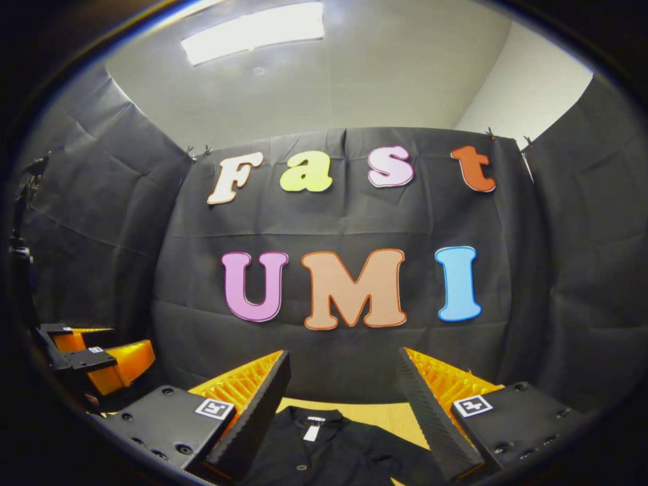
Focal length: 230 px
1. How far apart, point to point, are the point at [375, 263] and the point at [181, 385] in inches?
about 45.5in
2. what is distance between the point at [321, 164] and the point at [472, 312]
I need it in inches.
about 39.5in
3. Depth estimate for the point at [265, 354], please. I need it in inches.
about 30.7in
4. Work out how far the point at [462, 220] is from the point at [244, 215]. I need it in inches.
about 38.1in
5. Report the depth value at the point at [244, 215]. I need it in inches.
about 40.2in
